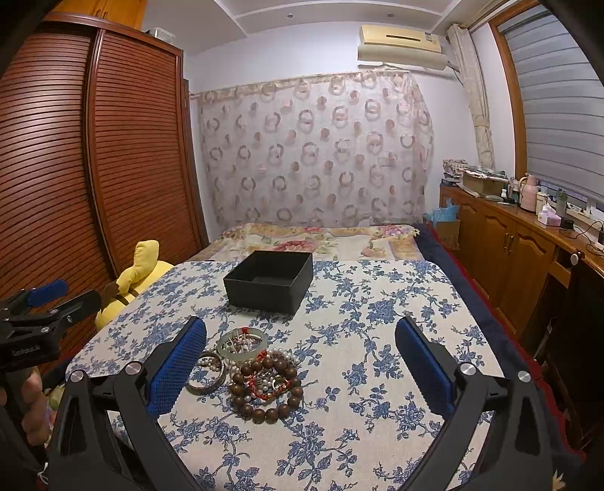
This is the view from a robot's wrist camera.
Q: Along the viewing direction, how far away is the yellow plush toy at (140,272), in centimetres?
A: 65.4
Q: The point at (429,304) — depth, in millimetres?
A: 354
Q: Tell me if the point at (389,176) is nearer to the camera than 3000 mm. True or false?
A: True.
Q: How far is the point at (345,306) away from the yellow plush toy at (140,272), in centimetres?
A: 67.8
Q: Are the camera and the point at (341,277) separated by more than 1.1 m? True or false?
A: False.
